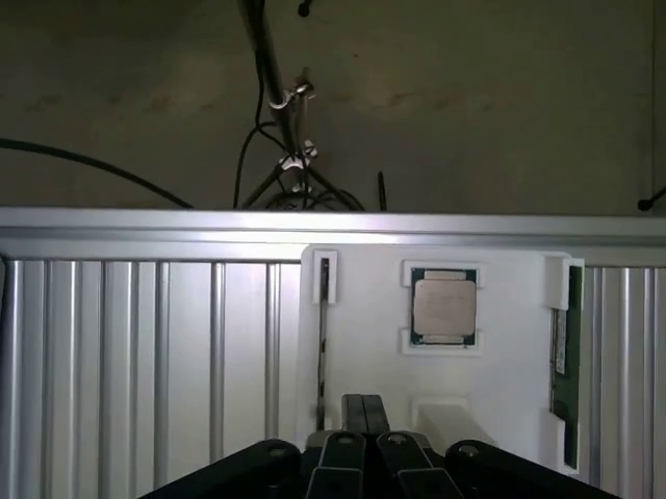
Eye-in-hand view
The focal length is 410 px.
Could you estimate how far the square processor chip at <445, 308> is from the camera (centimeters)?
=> roughly 27.5 centimeters
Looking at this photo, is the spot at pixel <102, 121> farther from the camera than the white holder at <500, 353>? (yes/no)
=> yes
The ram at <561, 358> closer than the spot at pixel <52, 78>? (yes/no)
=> yes
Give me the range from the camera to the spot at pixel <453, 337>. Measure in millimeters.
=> roughly 276 millimeters
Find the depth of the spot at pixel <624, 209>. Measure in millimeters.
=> roughly 1179 millimeters
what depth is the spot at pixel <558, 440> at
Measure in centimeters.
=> roughly 26.8 centimeters
